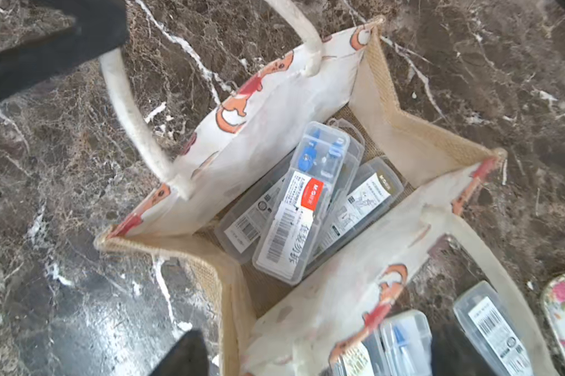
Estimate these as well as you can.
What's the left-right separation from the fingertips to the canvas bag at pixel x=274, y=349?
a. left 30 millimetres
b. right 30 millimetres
a
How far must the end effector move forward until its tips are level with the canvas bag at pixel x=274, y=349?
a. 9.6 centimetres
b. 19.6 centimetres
a
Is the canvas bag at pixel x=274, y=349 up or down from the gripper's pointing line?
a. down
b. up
a
